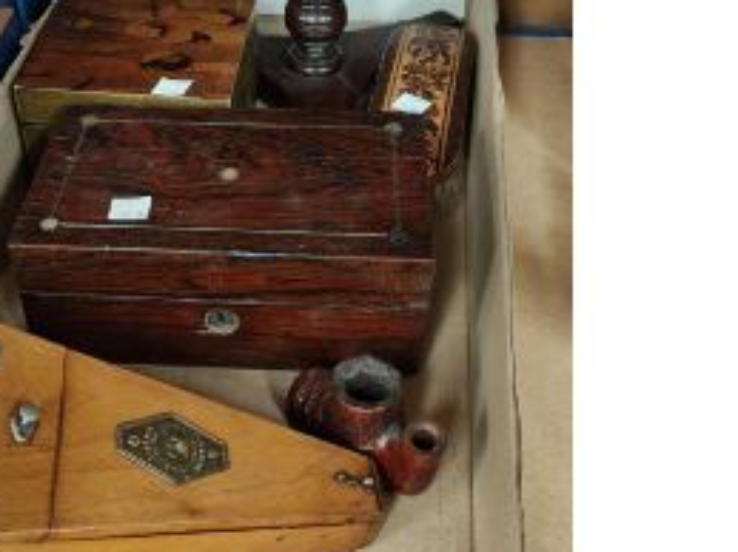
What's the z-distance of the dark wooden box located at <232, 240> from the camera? 66.3cm
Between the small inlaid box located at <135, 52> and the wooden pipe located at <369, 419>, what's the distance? 24.0cm
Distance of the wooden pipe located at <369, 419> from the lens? 64.0cm
